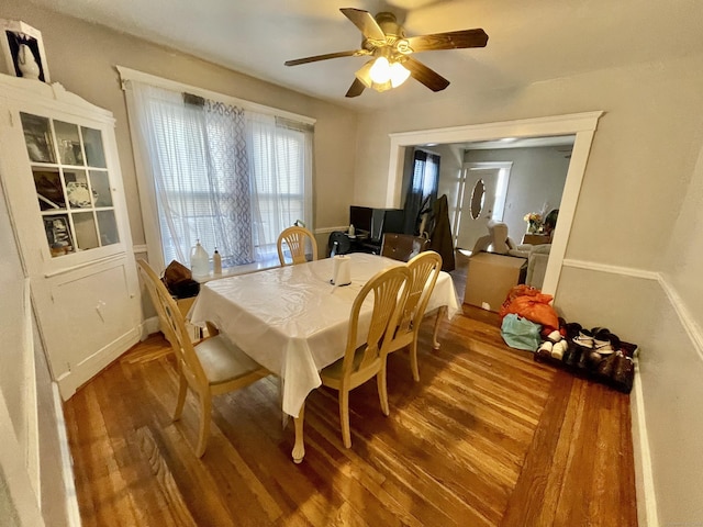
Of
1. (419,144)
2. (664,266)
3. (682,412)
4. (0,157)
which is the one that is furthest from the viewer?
(419,144)

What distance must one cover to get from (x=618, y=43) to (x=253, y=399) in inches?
133

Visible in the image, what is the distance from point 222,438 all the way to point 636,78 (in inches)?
150

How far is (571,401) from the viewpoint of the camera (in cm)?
195

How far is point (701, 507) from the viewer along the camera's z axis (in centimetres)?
89

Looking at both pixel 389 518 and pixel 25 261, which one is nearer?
pixel 389 518

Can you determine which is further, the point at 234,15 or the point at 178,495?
the point at 234,15

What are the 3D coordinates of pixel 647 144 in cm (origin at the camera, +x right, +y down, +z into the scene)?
(231, -93, 219)

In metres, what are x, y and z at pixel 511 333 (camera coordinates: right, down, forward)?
(1.49, 0.65, 2.62)

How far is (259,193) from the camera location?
119 inches

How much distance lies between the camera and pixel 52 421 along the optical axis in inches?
50.7

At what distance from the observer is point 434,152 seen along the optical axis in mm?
5148

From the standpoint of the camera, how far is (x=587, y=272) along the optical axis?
8.41 feet

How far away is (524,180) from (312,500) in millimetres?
6325

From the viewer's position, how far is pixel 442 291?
2.22 meters

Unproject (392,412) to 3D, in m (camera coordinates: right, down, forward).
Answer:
(0.26, 0.95, 1.78)

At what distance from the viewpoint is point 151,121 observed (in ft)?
7.25

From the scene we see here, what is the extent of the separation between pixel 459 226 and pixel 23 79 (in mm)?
6533

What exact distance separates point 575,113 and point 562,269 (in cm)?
137

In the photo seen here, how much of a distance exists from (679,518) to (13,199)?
329 centimetres

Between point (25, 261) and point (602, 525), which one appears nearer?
point (602, 525)

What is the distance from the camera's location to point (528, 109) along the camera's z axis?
2.65m

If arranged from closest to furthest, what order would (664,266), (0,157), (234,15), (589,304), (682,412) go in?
(682,412) → (0,157) → (234,15) → (664,266) → (589,304)
